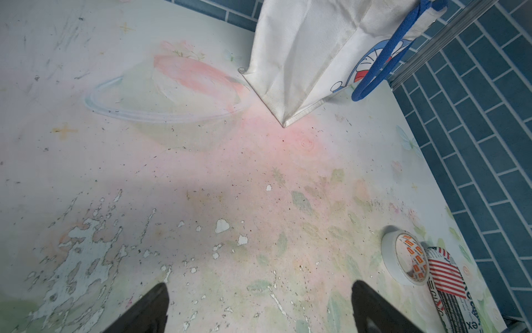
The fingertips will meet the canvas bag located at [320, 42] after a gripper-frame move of 4 inches to the right, 5 inches up and 11 inches forward.
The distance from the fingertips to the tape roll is 17 inches.
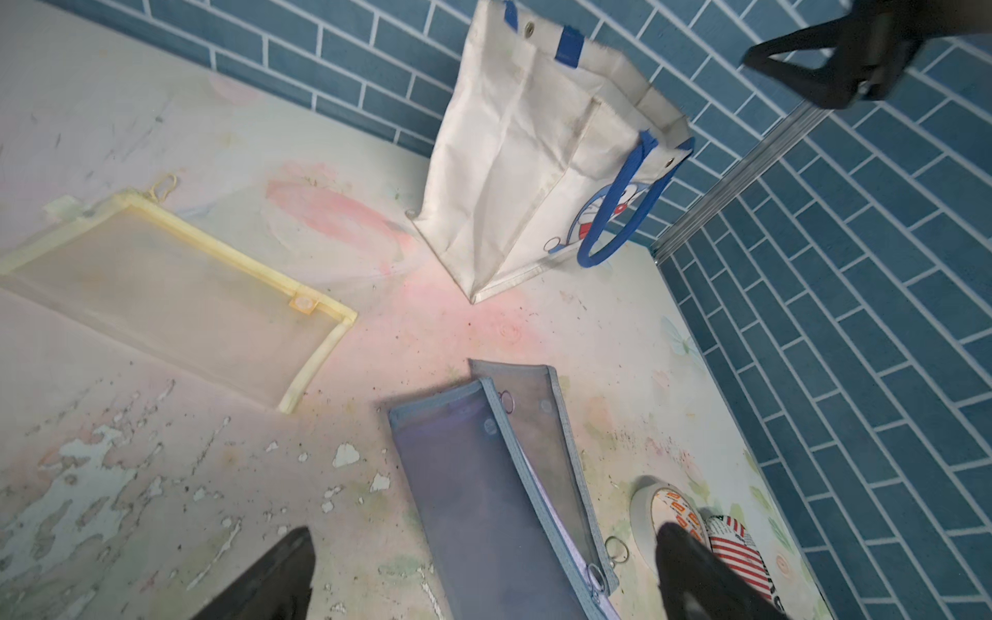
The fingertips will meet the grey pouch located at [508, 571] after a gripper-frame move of 1 inch to the right, 9 inches down and 5 inches forward.
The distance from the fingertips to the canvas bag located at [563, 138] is 13 inches.
